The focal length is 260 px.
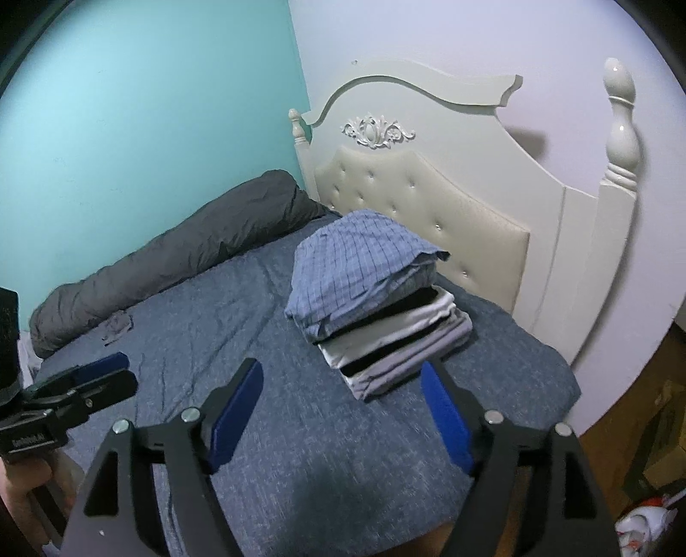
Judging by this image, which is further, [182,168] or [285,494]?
[182,168]

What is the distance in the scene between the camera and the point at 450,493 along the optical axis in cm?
28.5

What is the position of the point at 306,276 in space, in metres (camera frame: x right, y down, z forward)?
(-0.056, -0.028, 0.405)

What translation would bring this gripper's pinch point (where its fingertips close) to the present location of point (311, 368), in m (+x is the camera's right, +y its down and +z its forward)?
(-0.070, 0.128, 0.438)

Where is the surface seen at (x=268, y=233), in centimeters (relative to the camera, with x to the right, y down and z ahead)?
(-32.3, -26.5, 109.6)

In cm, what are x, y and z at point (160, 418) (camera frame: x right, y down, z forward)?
(-45.9, 31.5, 49.2)

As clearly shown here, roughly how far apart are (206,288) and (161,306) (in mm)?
222

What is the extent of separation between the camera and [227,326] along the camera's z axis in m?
0.740

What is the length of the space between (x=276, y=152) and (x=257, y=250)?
0.578 m

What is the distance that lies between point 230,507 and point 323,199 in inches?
49.25

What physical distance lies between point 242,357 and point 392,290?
0.459 meters

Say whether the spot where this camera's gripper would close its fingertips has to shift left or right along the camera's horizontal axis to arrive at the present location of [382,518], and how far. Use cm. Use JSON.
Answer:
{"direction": "right", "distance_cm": 5.8}

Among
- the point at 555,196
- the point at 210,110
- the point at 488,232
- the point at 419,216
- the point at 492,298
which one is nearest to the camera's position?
the point at 555,196

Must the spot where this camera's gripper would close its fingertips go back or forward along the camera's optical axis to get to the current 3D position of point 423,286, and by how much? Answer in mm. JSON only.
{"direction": "forward", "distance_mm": 262}

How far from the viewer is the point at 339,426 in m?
0.434

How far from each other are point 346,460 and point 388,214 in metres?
0.703

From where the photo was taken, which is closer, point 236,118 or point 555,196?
point 555,196

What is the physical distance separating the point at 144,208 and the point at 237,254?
0.613 m

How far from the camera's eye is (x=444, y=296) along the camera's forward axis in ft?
1.373

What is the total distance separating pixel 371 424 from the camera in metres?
0.420

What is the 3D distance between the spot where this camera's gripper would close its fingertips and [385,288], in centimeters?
24.2

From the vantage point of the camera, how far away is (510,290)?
0.502m

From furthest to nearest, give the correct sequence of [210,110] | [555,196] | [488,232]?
[210,110], [488,232], [555,196]

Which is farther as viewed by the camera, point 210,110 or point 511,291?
point 210,110

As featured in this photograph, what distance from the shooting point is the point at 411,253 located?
1.172 feet

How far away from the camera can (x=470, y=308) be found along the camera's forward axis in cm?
55.4

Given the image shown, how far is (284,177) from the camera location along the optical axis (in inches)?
42.90
